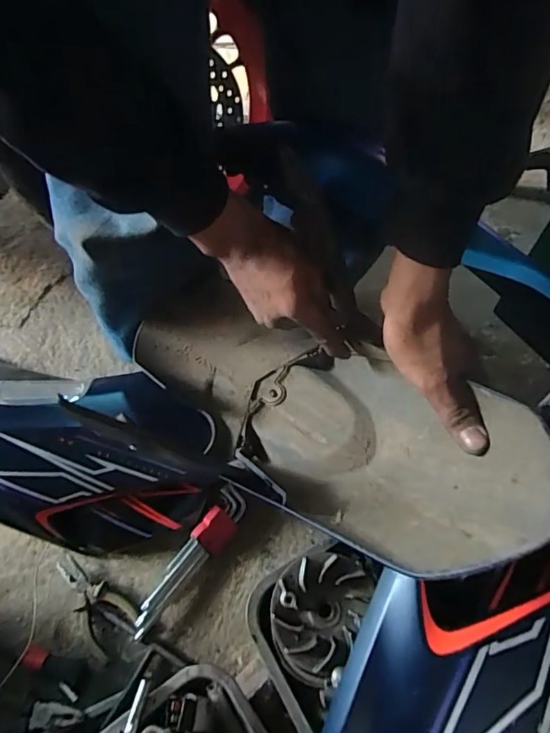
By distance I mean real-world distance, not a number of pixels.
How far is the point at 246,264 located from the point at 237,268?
1.3 cm

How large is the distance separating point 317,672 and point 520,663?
8.44 inches

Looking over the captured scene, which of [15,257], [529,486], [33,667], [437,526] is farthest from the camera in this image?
[15,257]

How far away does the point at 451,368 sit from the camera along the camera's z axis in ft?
1.115

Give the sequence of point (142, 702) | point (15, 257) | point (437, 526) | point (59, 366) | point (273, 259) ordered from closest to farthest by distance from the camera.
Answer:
point (437, 526) < point (273, 259) < point (142, 702) < point (59, 366) < point (15, 257)

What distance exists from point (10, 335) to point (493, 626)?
0.851m

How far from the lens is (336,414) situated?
465mm

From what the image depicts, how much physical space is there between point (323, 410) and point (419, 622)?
0.197 m

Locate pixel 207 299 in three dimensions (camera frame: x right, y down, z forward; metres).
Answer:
(-0.077, -0.076, 0.559)

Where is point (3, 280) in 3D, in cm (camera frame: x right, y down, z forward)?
(-52.4, -16.6, 94.7)

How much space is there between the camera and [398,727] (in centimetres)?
33.7

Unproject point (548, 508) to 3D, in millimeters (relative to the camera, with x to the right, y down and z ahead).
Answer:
(138, 71, 247)

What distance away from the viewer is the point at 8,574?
25.92 inches

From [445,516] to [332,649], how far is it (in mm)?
250

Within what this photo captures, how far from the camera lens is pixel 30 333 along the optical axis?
0.874 m

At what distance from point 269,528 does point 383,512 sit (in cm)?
35.3

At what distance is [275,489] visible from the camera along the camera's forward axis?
380mm

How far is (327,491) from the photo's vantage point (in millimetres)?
415

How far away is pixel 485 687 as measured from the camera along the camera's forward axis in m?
0.323

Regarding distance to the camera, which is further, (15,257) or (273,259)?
(15,257)

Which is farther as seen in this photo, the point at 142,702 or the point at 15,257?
the point at 15,257

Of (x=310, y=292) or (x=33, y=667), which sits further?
(x=33, y=667)

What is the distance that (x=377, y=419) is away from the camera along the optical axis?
447 mm
